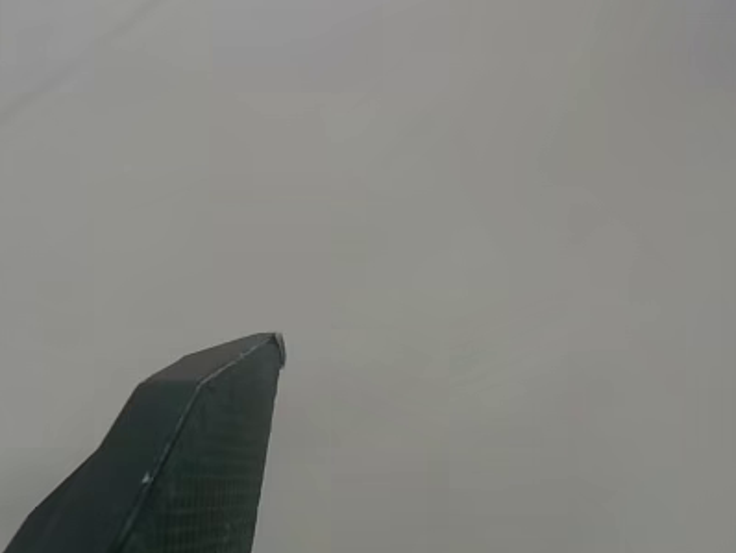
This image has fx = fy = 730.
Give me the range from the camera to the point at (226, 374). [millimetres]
Roughly 81 millimetres from the viewpoint.

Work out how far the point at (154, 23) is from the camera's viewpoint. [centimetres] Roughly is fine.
It's about 36 centimetres away.

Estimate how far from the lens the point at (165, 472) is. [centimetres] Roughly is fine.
Close to 6 centimetres.

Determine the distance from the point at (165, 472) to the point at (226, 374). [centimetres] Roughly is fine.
It's about 2 centimetres.

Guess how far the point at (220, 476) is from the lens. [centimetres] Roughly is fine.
Maybe 8 centimetres.

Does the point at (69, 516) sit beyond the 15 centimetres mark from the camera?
No

